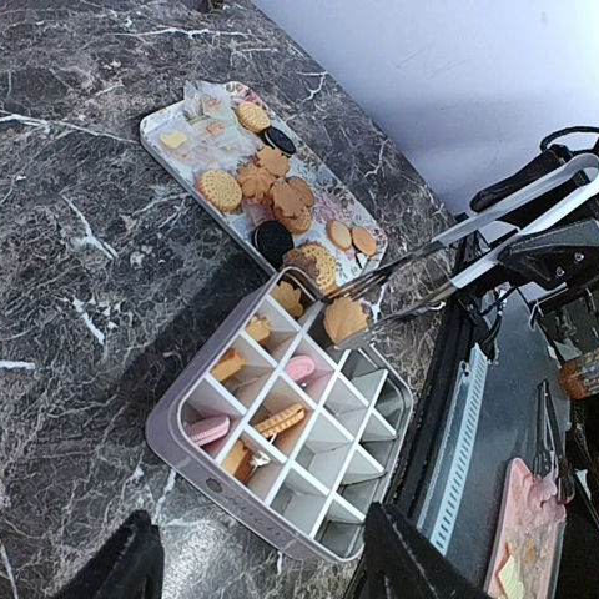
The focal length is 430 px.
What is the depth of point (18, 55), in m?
0.346
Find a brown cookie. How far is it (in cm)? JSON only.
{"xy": [272, 161], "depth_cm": 47.0}
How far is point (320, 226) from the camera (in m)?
0.496
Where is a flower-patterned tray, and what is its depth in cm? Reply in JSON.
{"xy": [336, 205], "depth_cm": 53.5}
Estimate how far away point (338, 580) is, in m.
0.318
